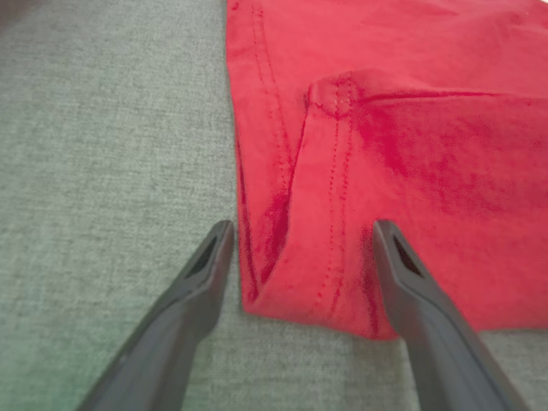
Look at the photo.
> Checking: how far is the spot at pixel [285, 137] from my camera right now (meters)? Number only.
0.121
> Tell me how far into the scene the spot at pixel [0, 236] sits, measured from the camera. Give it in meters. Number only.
0.091
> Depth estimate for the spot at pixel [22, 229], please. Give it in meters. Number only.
0.092
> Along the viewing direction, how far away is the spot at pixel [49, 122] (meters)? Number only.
0.111
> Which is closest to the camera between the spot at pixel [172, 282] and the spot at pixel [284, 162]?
spot at pixel [172, 282]
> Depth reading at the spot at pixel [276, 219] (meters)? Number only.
0.104
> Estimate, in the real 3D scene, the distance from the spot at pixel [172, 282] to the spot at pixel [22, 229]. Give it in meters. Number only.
0.044
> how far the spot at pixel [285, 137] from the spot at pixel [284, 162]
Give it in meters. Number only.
0.011
